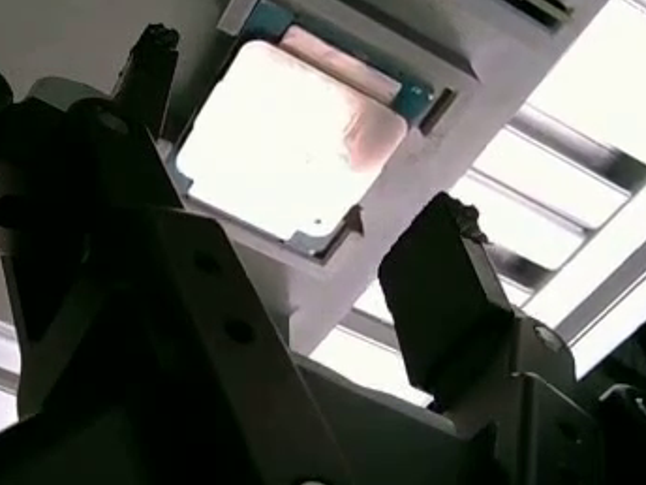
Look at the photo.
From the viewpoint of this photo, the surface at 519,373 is 11.0 centimeters away.
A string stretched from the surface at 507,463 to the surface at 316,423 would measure 2.6 centimeters.
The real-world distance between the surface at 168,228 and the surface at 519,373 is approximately 5.4 centimeters.
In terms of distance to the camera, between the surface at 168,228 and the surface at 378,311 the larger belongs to the surface at 378,311.
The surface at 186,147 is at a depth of 16.8 centimeters.
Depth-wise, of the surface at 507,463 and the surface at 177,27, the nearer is the surface at 507,463.
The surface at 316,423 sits 7.4 centimeters from the camera.
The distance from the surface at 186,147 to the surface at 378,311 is 9.1 centimeters.
